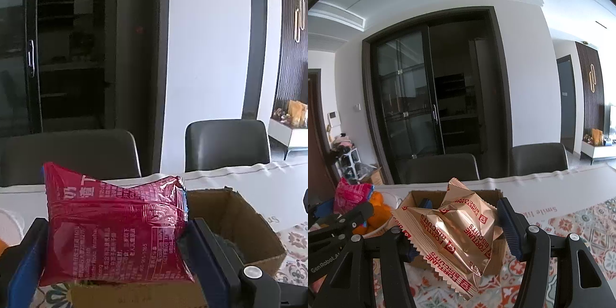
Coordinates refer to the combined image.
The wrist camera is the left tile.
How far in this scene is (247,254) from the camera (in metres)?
0.324

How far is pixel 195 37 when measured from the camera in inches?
54.93

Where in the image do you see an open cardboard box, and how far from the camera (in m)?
(242,228), 0.340 m

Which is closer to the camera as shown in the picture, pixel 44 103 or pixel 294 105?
pixel 44 103

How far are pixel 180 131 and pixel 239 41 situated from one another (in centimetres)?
72.3

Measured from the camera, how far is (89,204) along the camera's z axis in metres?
0.094

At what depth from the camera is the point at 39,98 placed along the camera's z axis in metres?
1.343

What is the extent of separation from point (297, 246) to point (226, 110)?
1.316 meters

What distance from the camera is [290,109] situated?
102.92 inches

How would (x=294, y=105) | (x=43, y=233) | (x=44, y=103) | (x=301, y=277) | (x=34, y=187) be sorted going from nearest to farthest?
1. (x=43, y=233)
2. (x=301, y=277)
3. (x=34, y=187)
4. (x=44, y=103)
5. (x=294, y=105)

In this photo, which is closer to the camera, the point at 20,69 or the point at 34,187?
the point at 34,187

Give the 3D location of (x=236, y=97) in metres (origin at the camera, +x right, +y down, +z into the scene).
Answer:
(0.568, -0.378, 1.657)

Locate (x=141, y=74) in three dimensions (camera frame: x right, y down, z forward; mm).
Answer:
(-75, -518, 1607)

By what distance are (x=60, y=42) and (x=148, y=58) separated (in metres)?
0.570

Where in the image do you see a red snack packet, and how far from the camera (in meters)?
(117, 228), 0.093 meters

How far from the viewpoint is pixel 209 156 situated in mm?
811

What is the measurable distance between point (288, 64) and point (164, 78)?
6.681 ft

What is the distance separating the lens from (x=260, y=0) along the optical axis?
2.608m

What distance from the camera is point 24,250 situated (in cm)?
7.6
